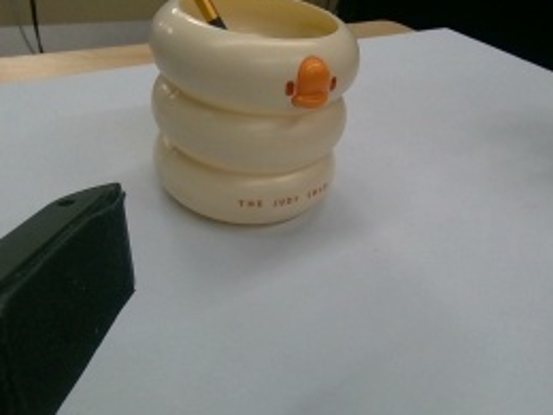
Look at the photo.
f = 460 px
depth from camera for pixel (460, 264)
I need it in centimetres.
24.6 cm

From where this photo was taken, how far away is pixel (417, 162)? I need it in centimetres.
32.8 cm

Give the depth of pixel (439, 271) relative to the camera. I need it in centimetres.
24.0 cm

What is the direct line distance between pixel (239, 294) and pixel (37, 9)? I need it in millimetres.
1490 mm

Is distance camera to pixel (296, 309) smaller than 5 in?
no

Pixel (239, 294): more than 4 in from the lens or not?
yes

